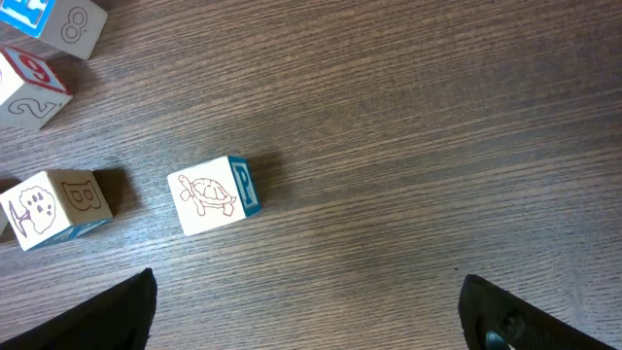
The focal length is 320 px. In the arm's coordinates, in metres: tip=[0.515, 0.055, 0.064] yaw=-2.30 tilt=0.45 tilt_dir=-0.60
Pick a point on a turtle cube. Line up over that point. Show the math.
Turtle cube: at (212, 186)
Where the gripper would land: (317, 242)
Offset right in the image ~ -0.046 m
Offset up in the image ~ 0.030 m
Image right, in the arm's axes = (cos(yaw), sin(yaw)) = (cos(-2.30), sin(-2.30)) = (-0.666, -0.746)
Image up, in the arm's axes = (-sin(yaw), cos(yaw)) = (0.746, -0.666)
Move = offset right * image right + offset up * image up = -0.046 * (-0.666, -0.746) + 0.030 * (0.746, -0.666) = (0.053, 0.014) m
Goal = tip + move = (0.515, 0.055) + (0.053, 0.014) = (0.568, 0.069) m
Length of the move = sqrt(0.053**2 + 0.014**2) = 0.055 m
Lined up before moving (within 0.02 m)? 0.055 >= 0.02, so no
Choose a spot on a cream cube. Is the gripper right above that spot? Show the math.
Cream cube: at (65, 22)
Where the gripper would land: (317, 242)
Offset right in the image ~ -0.126 m
Offset up in the image ~ 0.113 m
Image right, in the arm's axes = (cos(yaw), sin(yaw)) = (cos(-2.30), sin(-2.30)) = (-0.666, -0.746)
Image up, in the arm's axes = (-sin(yaw), cos(yaw)) = (0.746, -0.666)
Move = offset right * image right + offset up * image up = -0.126 * (-0.666, -0.746) + 0.113 * (0.746, -0.666) = (0.168, 0.019) m
Goal = tip + move = (0.515, 0.055) + (0.168, 0.019) = (0.683, 0.074) m
Length of the move = sqrt(0.168**2 + 0.019**2) = 0.169 m
Lined up (within 0.02 m)? 0.169 >= 0.02, so no
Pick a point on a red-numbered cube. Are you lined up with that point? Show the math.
Red-numbered cube: at (35, 93)
Where the gripper would land: (317, 242)
Offset right in the image ~ -0.146 m
Offset up in the image ~ 0.078 m
Image right, in the arm's axes = (cos(yaw), sin(yaw)) = (cos(-2.30), sin(-2.30)) = (-0.666, -0.746)
Image up, in the arm's axes = (-sin(yaw), cos(yaw)) = (0.746, -0.666)
Move = offset right * image right + offset up * image up = -0.146 * (-0.666, -0.746) + 0.078 * (0.746, -0.666) = (0.155, 0.057) m
Goal = tip + move = (0.515, 0.055) + (0.155, 0.057) = (0.670, 0.112) m
Length of the move = sqrt(0.155**2 + 0.057**2) = 0.165 m
Lined up (within 0.02 m)? 0.165 >= 0.02, so no
